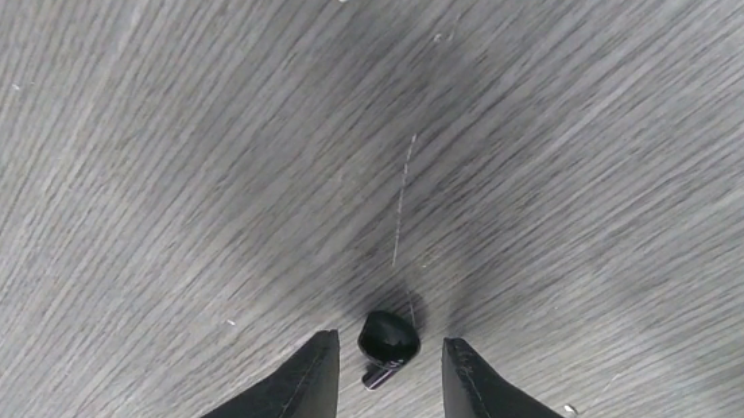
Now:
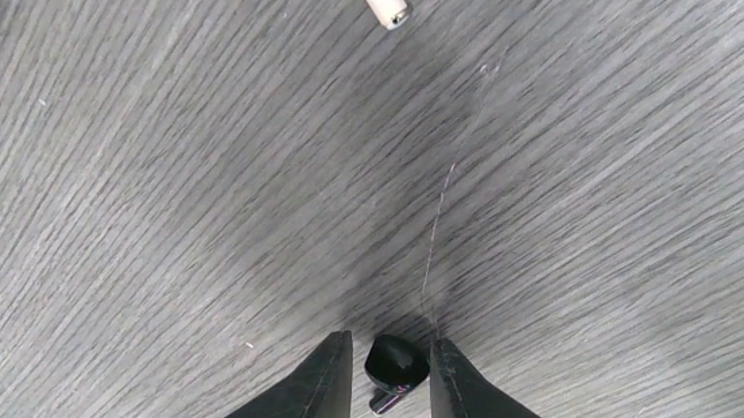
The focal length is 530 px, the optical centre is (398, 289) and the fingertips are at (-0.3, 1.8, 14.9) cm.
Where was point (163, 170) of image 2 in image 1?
[137, 151]
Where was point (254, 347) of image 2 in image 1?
[235, 324]
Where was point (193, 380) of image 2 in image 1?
[180, 359]
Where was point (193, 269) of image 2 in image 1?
[172, 248]
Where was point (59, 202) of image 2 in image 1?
[40, 186]
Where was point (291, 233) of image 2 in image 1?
[263, 210]
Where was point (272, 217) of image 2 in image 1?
[244, 194]
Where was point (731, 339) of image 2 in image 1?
[698, 302]
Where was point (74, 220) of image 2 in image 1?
[55, 203]
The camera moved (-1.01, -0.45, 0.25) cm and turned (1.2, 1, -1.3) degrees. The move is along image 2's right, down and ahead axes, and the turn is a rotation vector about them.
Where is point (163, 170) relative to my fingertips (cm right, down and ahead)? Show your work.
In image 1: (137, 151)
Lens distortion: small
Without the rotation = (137, 151) rotated by (-1.2, -1, 1.3) degrees = (130, 156)
Disparity in x = 130 - 163 = -33 px
Pixels from centre = 130 - 398 = -268 px
Depth = (focal length * move right - pixels from centre * move ahead) / disparity = (530 * (-1.01) - (-268) * 0.25) / (-33) = (-535.3 - (-67)) / (-33) = -468.3 / (-33) = 14.2 cm
Right of the camera = (x - centre x) * depth / focal length = (163 - 398) * 14.2 / 530 = -6.3 cm
Down from the camera = (y - centre y) * depth / focal length = (170 - 289) * 14.2 / 530 = -3.2 cm
From the fingertips = (right, down, depth) - fingertips = (-6.3, -3.2, 14.2) - (-0.3, 1.8, 14.9) = (-6.0, -5.0, -0.7) cm
Between the fingers? no
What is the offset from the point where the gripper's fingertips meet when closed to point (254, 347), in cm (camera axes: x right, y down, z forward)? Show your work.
In image 1: (235, 324)
Lens distortion: small
Without the rotation = (235, 324) rotated by (-1.2, -1, 1.3) degrees = (224, 332)
Disparity in x = 224 - 254 = -30 px
Pixels from centre = 224 - 398 = -174 px
Depth = (focal length * move right - pixels from centre * move ahead) / disparity = (530 * (-1.01) - (-174) * 0.25) / (-30) = (-535.3 - (-43.5)) / (-30) = -491.8 / (-30) = 16.4 cm
Right of the camera = (x - centre x) * depth / focal length = (254 - 398) * 16.4 / 530 = -4.5 cm
Down from the camera = (y - centre y) * depth / focal length = (347 - 289) * 16.4 / 530 = 1.8 cm
From the fingertips = (right, down, depth) - fingertips = (-4.5, 1.8, 16.4) - (-0.3, 1.8, 14.9) = (-4.2, 0.0, 1.5) cm
Between the fingers? maybe
